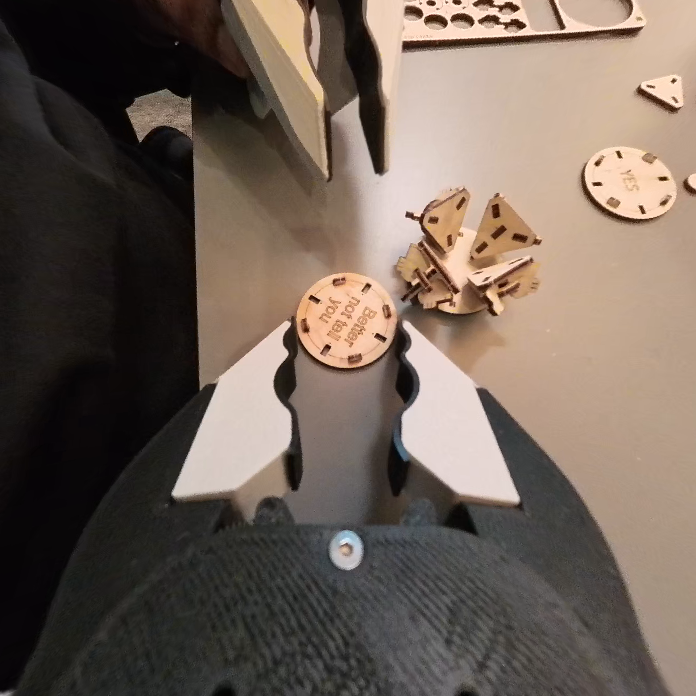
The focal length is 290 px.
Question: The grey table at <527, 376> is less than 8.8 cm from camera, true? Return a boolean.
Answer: false

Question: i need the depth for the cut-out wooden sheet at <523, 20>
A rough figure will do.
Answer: 21 cm

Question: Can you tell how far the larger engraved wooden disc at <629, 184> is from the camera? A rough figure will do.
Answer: 18 cm

